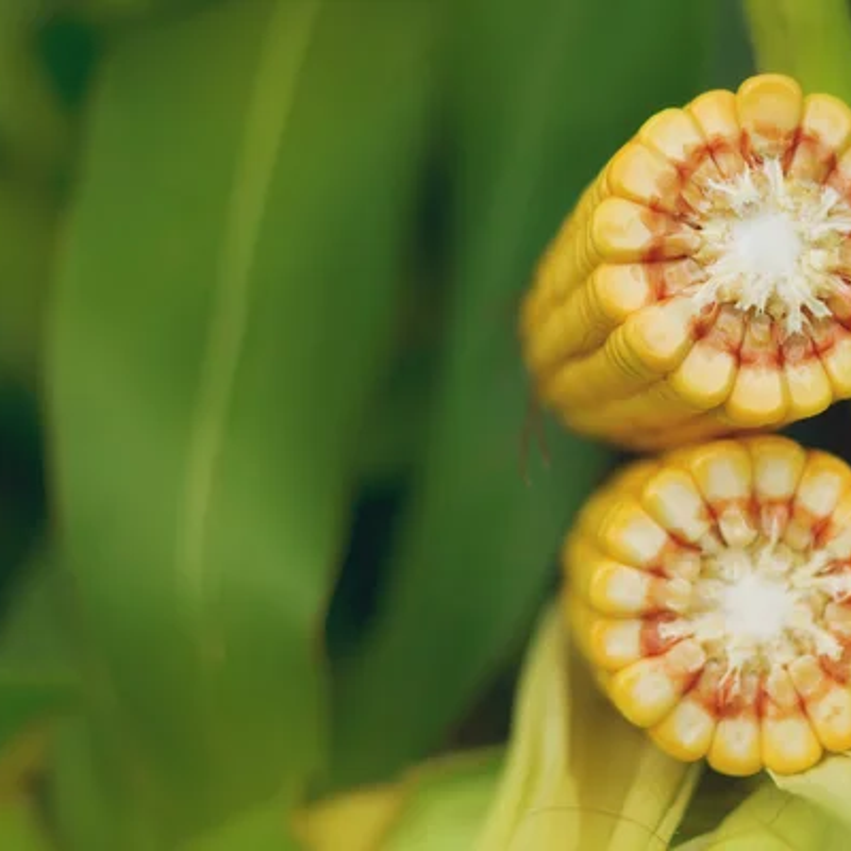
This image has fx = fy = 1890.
For my lab report, what is the width of the yellow kernel at pixel [656, 683]?
-> 0.8 cm.
What is the real-world size of the yellow kernel at pixel [656, 683] at its longest?
-> 1.4 cm.
I'm about to grab the glossy yellow kernel at pixel [637, 232]. How wide is it?
-> 0.8 cm.
How much is the distance from the cut corn cob at pixel [726, 271] to the yellow kernel at pixel [656, 683]?
(a) 4.2 cm
(b) 5.9 cm
(c) 2.9 cm
-> b
Say the depth of the cut corn cob at pixel [726, 271].
(a) 24.8 cm
(b) 52.5 cm
-> a
Could you estimate how far the glossy yellow kernel at pixel [637, 232] is from the camera?
(a) 13.6 cm
(b) 25.3 cm
(c) 7.3 cm
-> b
